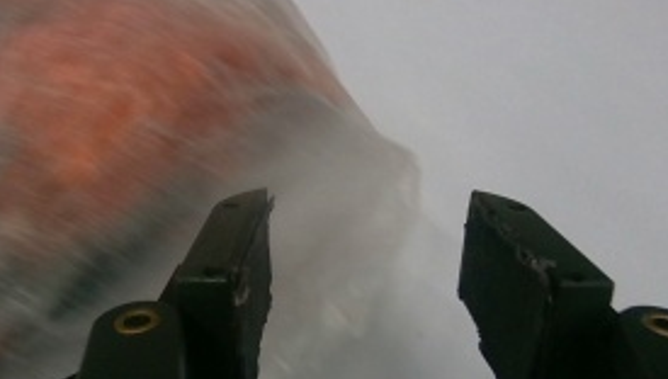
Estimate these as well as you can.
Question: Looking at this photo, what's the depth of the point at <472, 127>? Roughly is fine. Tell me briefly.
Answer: 260mm, roughly.

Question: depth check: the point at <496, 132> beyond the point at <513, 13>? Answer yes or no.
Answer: No.

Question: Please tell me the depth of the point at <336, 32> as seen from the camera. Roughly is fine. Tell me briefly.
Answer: I'd estimate 284mm.

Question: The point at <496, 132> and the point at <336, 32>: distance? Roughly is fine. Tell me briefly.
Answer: Around 98mm, point to point.

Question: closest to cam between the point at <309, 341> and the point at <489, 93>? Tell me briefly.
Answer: the point at <309, 341>

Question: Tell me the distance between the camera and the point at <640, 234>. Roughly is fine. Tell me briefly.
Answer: That's 239mm.

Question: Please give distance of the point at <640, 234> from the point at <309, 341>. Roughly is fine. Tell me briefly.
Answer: 158mm

